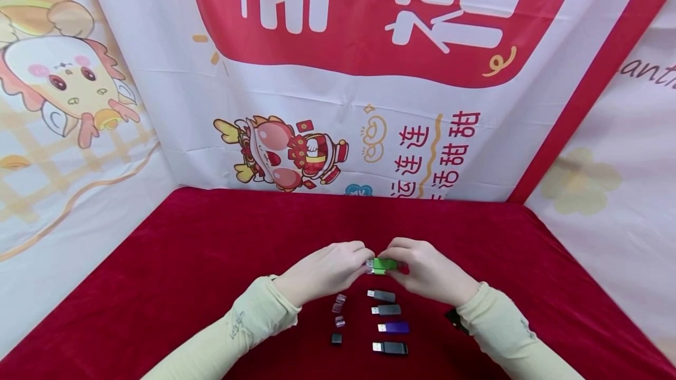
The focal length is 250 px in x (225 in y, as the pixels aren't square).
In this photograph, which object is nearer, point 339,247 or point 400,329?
point 339,247

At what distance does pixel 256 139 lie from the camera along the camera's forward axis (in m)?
0.646

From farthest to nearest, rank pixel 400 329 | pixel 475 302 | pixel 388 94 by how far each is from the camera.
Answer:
pixel 388 94 > pixel 400 329 > pixel 475 302

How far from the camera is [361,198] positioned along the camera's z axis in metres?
0.733

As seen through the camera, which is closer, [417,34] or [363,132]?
[417,34]

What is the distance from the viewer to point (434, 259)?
34.0 cm

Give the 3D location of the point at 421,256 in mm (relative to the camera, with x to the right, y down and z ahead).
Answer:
(105, 100, 338)

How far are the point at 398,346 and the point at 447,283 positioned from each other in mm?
165

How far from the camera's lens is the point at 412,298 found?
1.522 feet

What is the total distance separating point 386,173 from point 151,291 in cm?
58.6

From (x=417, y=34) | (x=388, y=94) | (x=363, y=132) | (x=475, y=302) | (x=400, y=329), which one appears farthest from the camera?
(x=363, y=132)

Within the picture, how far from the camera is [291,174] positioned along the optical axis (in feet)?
2.265

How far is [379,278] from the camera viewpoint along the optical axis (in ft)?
1.661

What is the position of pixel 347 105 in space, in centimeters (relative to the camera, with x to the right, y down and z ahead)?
(1.1, -21.1, 57.6)

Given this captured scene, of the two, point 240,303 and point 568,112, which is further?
point 568,112

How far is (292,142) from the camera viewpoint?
2.057 feet

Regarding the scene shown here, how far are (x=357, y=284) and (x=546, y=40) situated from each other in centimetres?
61.9

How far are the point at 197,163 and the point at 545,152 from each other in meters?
0.929

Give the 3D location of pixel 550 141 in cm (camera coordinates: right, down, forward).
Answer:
(52.4, -13.6, 64.2)

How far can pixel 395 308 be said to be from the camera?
45.0 centimetres

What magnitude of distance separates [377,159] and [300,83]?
28.0 centimetres

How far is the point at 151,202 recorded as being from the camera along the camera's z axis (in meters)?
0.654

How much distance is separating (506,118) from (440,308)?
476 millimetres
